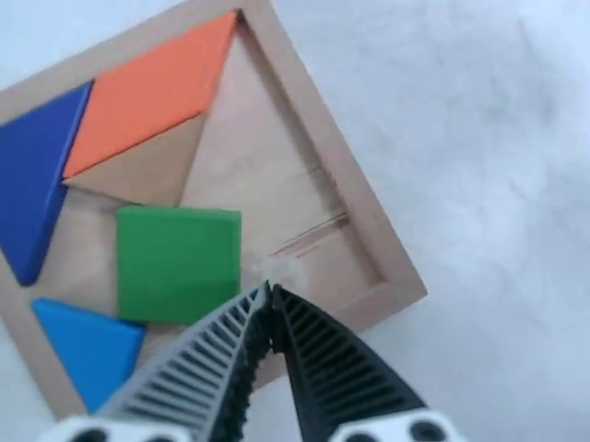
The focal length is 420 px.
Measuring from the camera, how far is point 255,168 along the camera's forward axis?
132 mm

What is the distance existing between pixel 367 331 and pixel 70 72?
122mm

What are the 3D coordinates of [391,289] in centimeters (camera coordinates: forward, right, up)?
(13.4, 3.4, -2.3)

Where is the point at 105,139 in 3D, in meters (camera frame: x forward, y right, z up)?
(0.127, -0.054, 0.023)

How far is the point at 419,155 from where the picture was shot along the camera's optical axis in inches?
5.32

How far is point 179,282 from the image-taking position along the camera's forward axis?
127mm

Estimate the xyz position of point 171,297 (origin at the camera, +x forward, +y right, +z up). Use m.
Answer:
(0.128, -0.035, -0.025)

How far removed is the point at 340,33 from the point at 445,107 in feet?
0.134

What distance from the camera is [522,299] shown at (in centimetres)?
13.9

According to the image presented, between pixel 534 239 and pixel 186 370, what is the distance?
11.6cm

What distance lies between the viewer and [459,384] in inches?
5.43

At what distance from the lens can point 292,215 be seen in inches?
5.22

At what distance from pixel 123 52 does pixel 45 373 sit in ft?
0.333

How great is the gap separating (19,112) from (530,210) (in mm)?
164

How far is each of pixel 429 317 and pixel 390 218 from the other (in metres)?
0.035

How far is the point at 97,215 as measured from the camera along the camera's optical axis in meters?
0.131

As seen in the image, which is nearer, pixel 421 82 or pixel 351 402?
pixel 351 402

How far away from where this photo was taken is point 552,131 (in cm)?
13.7

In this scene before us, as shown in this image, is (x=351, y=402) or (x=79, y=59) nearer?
(x=351, y=402)

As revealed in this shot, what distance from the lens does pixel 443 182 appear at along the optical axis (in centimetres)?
13.6
